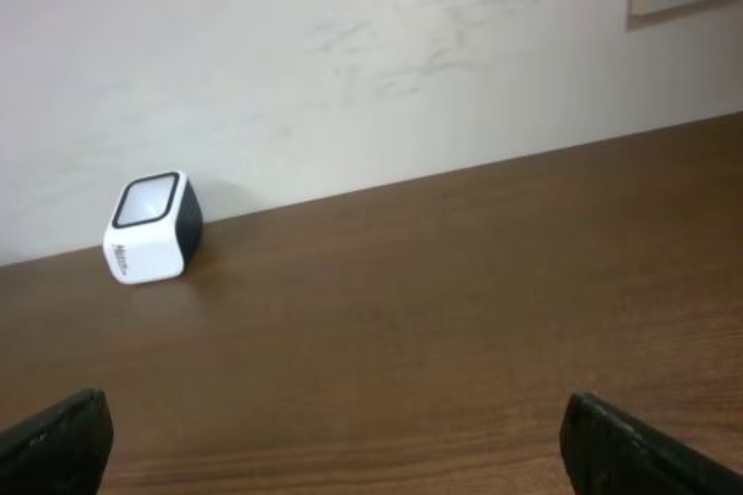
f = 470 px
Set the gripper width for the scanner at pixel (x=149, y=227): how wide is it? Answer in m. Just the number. 0.120
